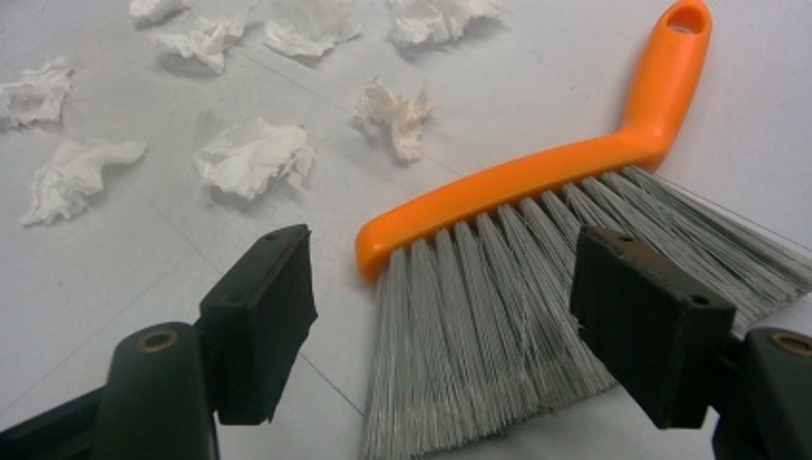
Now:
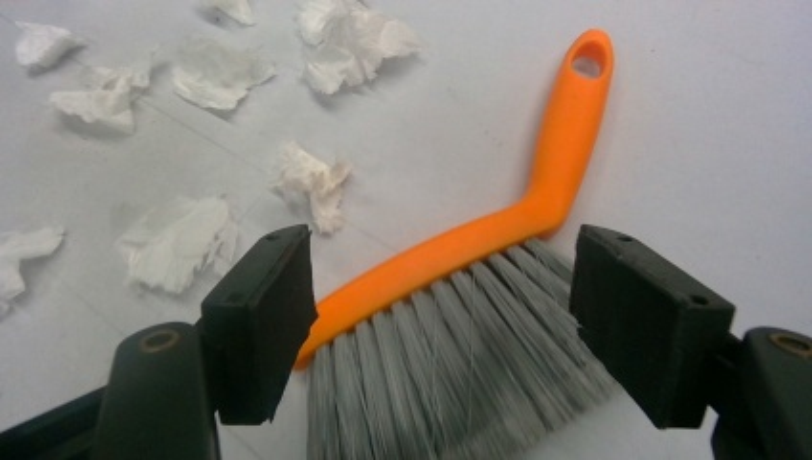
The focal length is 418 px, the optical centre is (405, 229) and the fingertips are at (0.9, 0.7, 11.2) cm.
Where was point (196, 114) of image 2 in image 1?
[282, 61]
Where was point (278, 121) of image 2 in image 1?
[361, 70]
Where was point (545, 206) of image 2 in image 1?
[643, 137]
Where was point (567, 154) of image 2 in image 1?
[665, 95]
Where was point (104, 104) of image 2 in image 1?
[201, 43]
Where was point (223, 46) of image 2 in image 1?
[317, 0]
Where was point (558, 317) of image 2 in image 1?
[670, 246]
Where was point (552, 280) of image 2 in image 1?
[658, 208]
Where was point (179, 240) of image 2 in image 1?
[256, 153]
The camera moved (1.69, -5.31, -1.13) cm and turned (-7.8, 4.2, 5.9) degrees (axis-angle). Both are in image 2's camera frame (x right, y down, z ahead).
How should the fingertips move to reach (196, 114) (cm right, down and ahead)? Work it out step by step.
In image 1: (282, 61)
Lens distortion: small
Corrected for the turn = (282, 61) rotated by (7.8, -4.2, -5.9) degrees = (217, 2)
Parallax in y = 2 - 114 = -112 px
Pixels from centre = 2 - 229 = -227 px
Depth = (focal length * move down - pixels from centre * move ahead) / parallax = (418 * (-5.31) - (-227) * (-1.13)) / (-112) = (-2219.58 - 256.51) / (-112) = -2476.09 / (-112) = 22.1 cm
Right of the camera = (x - centre x) * depth / focal length = (196 - 405) * 22.1 / 418 = -11.1 cm
Down from the camera = (y - centre y) * depth / focal length = (114 - 229) * 22.1 / 418 = -6.1 cm
Offset = (right, down, depth) - fingertips = (-11.1, -6.1, 22.1) - (0.9, 0.7, 11.2) = (-12.0, -6.8, 10.9) cm
Would the fingertips close on that exact spot? no
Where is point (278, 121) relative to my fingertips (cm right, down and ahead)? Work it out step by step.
In image 1: (361, 70)
Lens distortion: small
Corrected for the turn = (361, 70) rotated by (7.8, -4.2, -5.9) degrees = (305, 6)
Parallax in y = 6 - 121 = -115 px
Pixels from centre = 6 - 229 = -223 px
Depth = (focal length * move down - pixels from centre * move ahead) / parallax = (418 * (-5.31) - (-223) * (-1.13)) / (-115) = (-2219.58 - 251.99) / (-115) = -2471.57 / (-115) = 21.5 cm
Right of the camera = (x - centre x) * depth / focal length = (278 - 405) * 21.5 / 418 = -6.5 cm
Down from the camera = (y - centre y) * depth / focal length = (121 - 229) * 21.5 / 418 = -5.6 cm
Offset = (right, down, depth) - fingertips = (-6.5, -5.6, 21.5) - (0.9, 0.7, 11.2) = (-7.4, -6.3, 10.3) cm
Would the fingertips close on that exact spot? no
